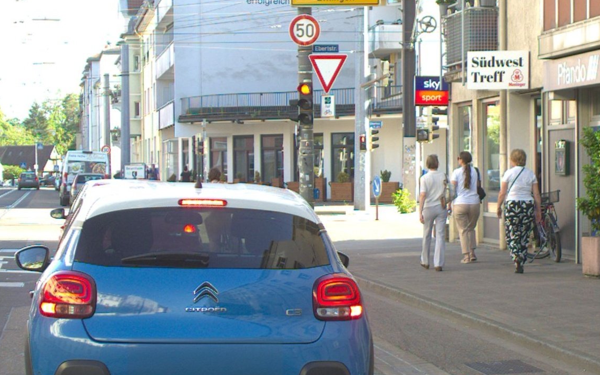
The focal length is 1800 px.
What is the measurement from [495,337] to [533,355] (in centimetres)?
181

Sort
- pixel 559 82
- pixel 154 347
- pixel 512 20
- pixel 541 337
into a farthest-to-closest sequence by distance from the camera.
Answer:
pixel 512 20
pixel 559 82
pixel 541 337
pixel 154 347

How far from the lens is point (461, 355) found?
15.6 metres

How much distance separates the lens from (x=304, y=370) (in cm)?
826

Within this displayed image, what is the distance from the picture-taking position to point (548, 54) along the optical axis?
28.3 meters

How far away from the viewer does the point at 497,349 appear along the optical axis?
52.5ft

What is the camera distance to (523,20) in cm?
2981

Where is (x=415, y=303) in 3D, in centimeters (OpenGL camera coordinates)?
(139, -137, -2153)

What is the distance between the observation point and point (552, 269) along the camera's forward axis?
81.8ft

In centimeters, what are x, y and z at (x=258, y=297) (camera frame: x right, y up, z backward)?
(-19, -50, -829)

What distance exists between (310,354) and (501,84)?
68.1 feet

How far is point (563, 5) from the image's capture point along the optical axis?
2546cm

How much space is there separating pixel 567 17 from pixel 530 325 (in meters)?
9.05

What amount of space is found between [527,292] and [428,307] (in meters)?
1.27

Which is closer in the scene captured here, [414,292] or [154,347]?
[154,347]

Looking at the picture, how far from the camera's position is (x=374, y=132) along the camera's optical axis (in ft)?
228

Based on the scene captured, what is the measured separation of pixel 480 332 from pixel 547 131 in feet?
40.8

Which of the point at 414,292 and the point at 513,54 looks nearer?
the point at 414,292

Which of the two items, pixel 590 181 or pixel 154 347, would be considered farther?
pixel 590 181

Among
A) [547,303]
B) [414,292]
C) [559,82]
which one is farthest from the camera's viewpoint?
[559,82]

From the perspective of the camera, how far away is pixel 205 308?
828 cm

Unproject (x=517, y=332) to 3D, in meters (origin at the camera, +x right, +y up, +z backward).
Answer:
(2.02, -1.33, -16.76)

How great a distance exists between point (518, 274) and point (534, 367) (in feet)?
31.4
